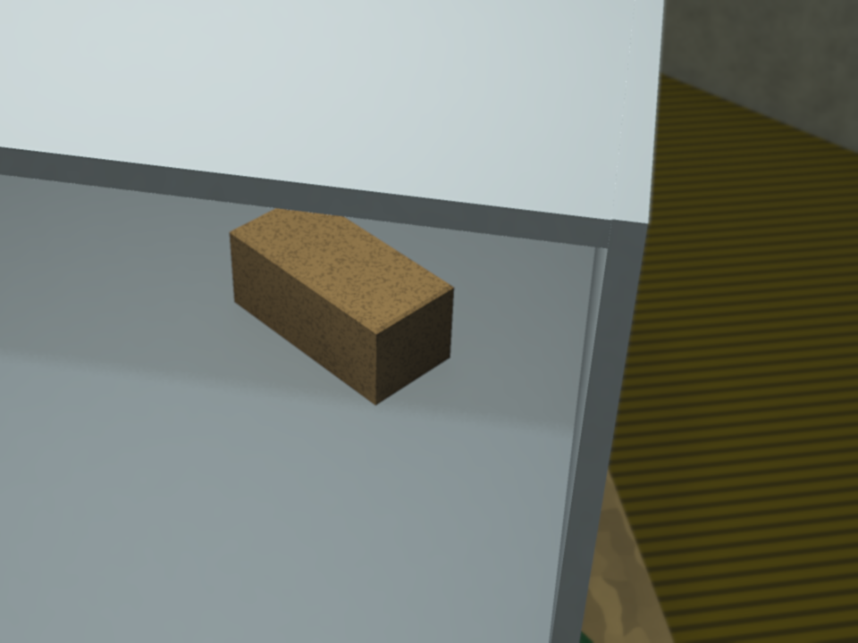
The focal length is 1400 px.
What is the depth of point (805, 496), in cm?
233.8
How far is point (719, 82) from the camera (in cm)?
331.6
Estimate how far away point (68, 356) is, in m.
0.392
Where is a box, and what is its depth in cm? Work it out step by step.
Position in the image: (343, 298)
Endpoints: (247, 223), (439, 364)
Apparent span = √((439 − 247)² + (364 − 223)²) = 238 px
True span ≈ 6.8 cm
Distance = focal length × true span / apparent span = 1400 × 6.8 / 238 = 40.0 cm
